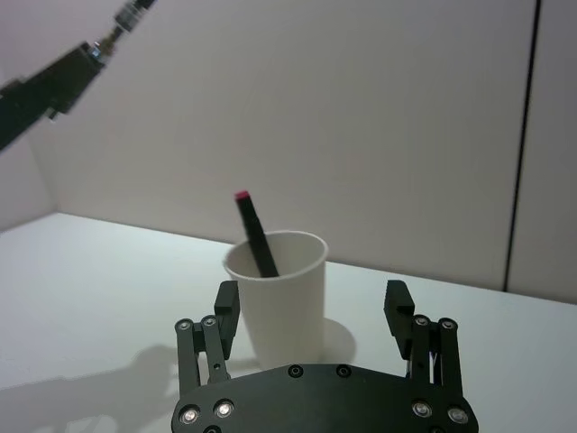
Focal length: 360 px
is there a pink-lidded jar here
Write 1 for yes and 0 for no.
0

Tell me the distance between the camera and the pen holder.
26.3cm

